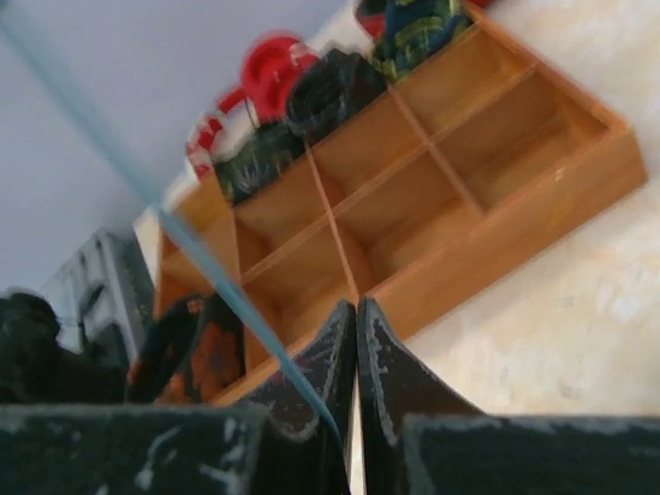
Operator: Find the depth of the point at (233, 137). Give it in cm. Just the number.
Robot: 64
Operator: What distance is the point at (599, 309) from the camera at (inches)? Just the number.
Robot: 10
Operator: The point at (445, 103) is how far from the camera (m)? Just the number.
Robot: 0.41
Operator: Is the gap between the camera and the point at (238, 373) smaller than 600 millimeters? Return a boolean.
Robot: true
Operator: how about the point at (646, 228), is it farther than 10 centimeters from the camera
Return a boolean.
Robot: true
